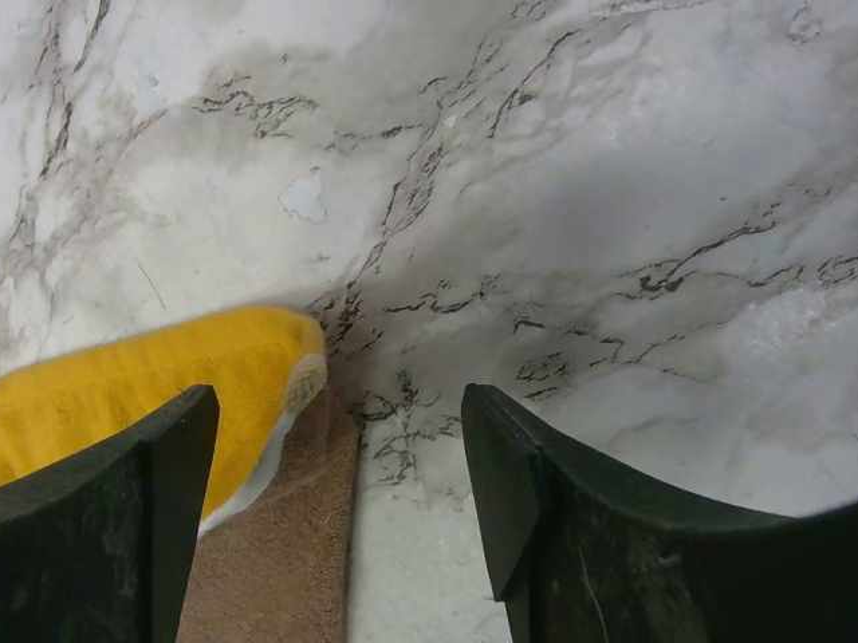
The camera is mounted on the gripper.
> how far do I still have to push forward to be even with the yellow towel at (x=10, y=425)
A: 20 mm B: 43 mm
B: 43 mm
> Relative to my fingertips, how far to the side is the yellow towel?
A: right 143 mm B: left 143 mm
B: left 143 mm
